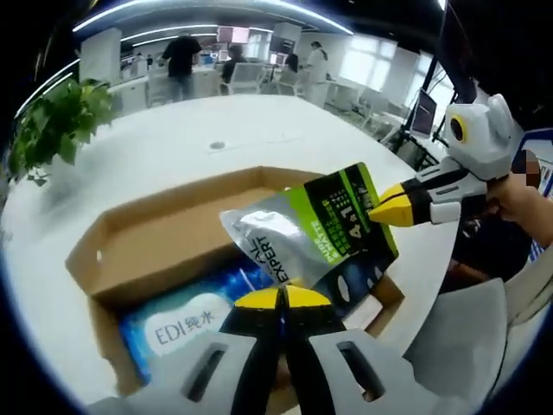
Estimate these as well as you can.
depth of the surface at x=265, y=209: 15.0 cm.
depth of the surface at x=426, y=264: 29.5 cm.
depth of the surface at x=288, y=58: 258.8 cm.
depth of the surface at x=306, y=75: 277.3 cm.
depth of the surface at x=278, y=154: 46.8 cm.
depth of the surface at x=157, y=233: 21.3 cm.
